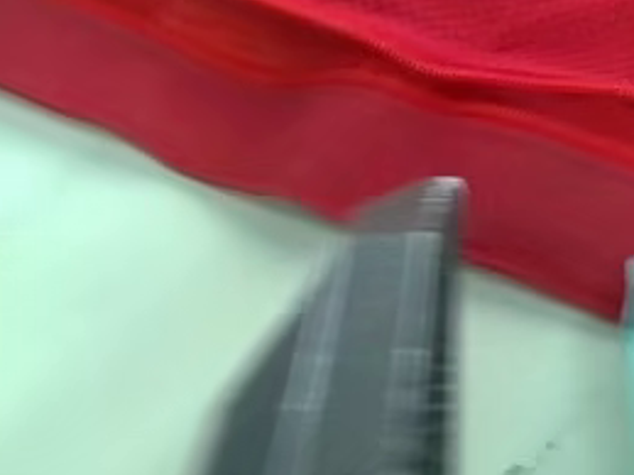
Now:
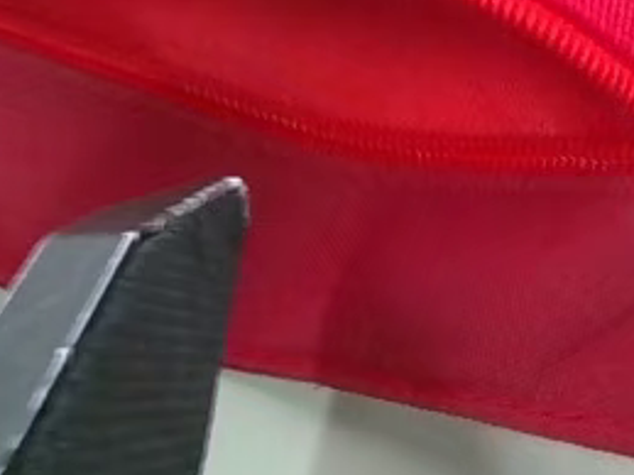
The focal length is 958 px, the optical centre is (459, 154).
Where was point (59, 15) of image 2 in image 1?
[592, 133]
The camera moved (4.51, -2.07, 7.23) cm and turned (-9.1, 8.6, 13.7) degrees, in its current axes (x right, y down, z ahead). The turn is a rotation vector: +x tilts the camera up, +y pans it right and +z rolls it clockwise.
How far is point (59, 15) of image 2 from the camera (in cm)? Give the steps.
In image 1: (592, 133)
Lens distortion: small
With the camera's turn undone = (592, 133) rotated by (9.1, -8.6, -13.7) degrees = (422, -33)
Disparity in x = 422 - 59 = 363 px
Pixels from centre = 422 - 459 = -37 px
Depth = (focal length × move right - pixels from centre × move ahead) / disparity = (958 × 4.51 - (-37) × 7.23) / 363 = (4320.58 - (-267.51)) / 363 = 4588.09 / 363 = 12.6 cm
